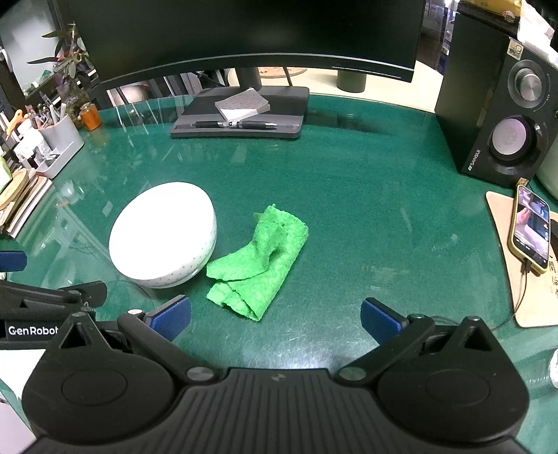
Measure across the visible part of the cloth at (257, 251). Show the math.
True size ≈ 10.0 cm
Edges: (226, 305), (282, 211)
Apparent size = √((282 − 226)² + (305 − 211)²) = 109 px
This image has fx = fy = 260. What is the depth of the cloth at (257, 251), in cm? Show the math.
Distance from the camera = focal length × true size ÷ apparent size = 260 × 10.0 ÷ 109 = 23.9 cm
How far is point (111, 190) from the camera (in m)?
0.345
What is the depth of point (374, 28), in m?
0.224
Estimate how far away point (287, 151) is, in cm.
35.2
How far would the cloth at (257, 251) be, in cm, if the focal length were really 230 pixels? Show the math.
Distance from the camera = focal length × true size ÷ apparent size = 230 × 10.0 ÷ 109 = 21.1 cm
